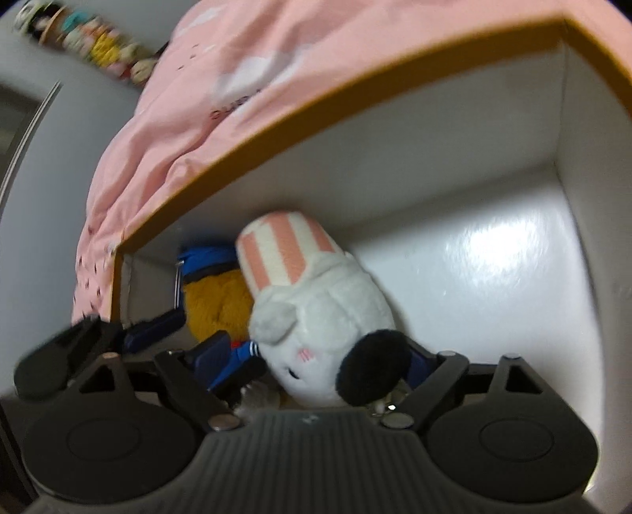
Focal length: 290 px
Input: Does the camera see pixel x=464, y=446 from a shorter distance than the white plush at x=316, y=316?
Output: yes
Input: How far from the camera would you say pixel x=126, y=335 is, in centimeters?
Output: It's roughly 17.6 centimeters from the lens.
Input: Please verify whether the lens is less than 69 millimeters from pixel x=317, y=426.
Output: yes
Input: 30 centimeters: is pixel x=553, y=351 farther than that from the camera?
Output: no
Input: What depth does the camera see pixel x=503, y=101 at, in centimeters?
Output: About 9.7 centimeters.
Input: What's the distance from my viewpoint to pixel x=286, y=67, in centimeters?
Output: I'd say 27.8 centimeters.
